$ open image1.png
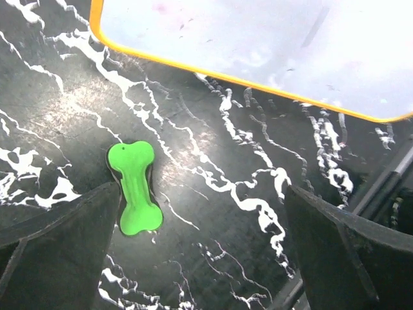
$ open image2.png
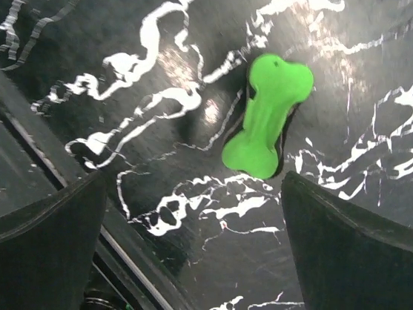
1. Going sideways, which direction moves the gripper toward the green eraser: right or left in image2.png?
Right.
